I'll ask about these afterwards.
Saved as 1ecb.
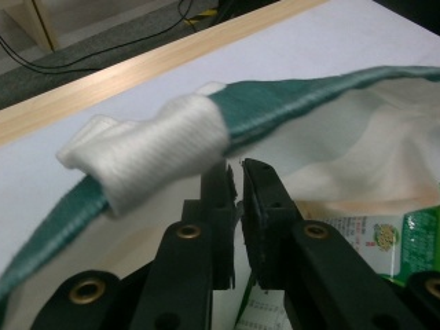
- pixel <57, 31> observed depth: 1.4 meters
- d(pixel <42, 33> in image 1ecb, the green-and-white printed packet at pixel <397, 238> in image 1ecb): 1.5 meters
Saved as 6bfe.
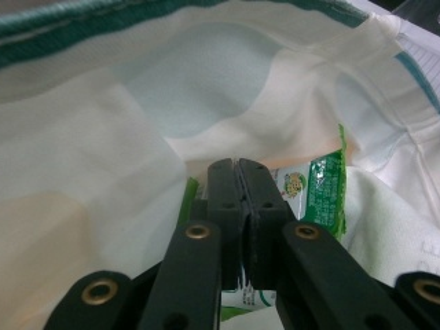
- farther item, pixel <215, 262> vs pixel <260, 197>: pixel <260, 197>
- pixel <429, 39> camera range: 0.5 meters
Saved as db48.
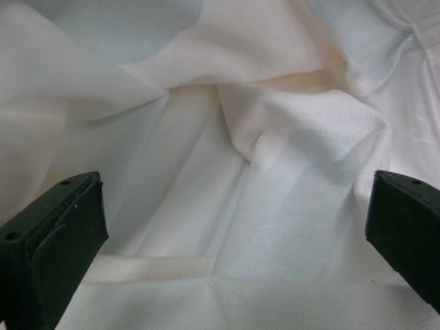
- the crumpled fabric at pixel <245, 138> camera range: 0.2 meters
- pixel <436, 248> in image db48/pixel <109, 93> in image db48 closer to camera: pixel <436, 248> in image db48
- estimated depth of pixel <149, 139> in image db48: 0.2 meters
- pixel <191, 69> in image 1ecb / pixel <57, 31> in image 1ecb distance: 1.4 meters
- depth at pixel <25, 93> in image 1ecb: 1.2 meters
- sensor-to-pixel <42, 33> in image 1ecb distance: 1.3 meters
